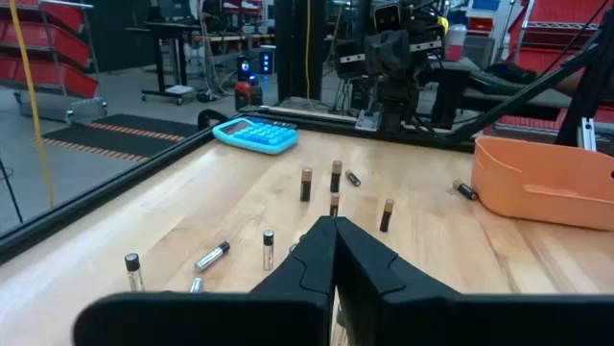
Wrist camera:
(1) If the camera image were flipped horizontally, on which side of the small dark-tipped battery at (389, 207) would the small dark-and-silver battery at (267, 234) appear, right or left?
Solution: right
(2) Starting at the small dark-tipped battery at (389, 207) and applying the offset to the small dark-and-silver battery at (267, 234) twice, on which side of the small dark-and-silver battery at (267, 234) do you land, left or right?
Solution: left
